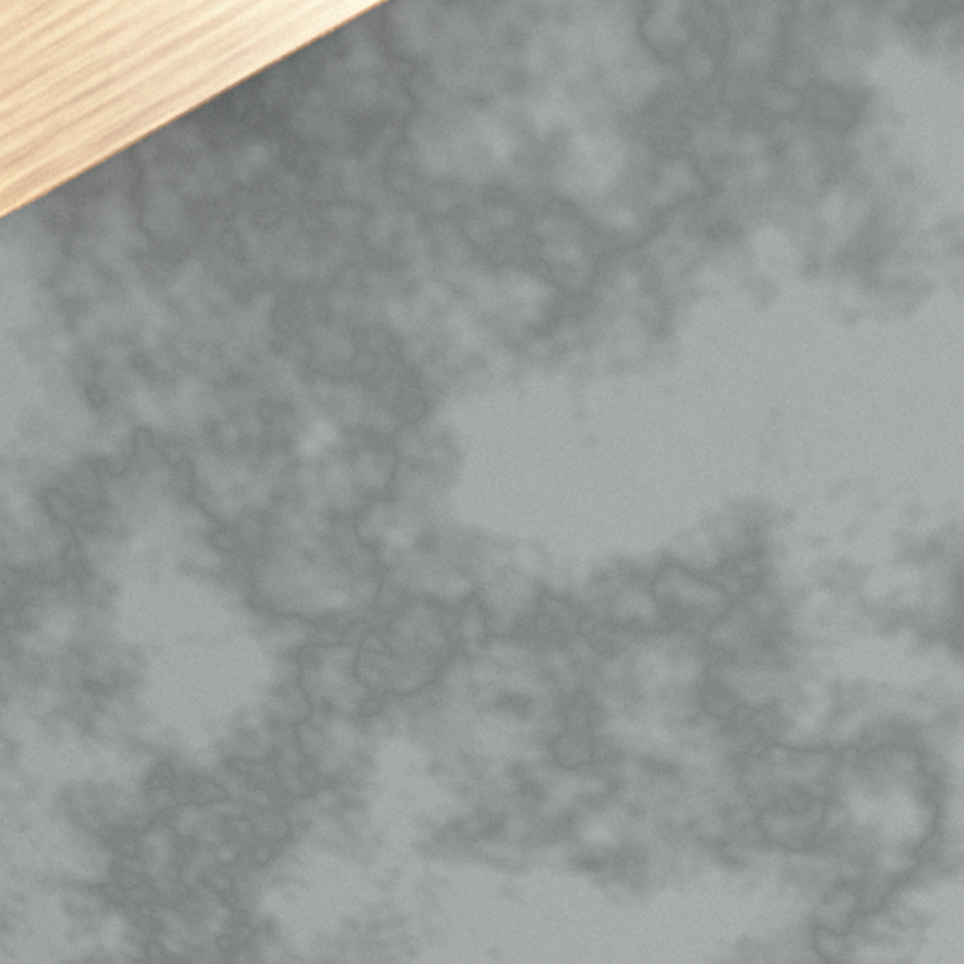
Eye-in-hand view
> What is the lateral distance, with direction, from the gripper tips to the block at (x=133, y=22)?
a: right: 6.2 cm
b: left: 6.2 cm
b
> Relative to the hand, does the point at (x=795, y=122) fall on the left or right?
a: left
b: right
b
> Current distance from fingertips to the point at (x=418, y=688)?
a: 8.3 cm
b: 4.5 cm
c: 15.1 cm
c
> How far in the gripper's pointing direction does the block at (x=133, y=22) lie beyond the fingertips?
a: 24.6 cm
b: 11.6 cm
b
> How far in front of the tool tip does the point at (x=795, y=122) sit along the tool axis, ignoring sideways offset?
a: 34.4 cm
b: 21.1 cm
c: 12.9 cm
c
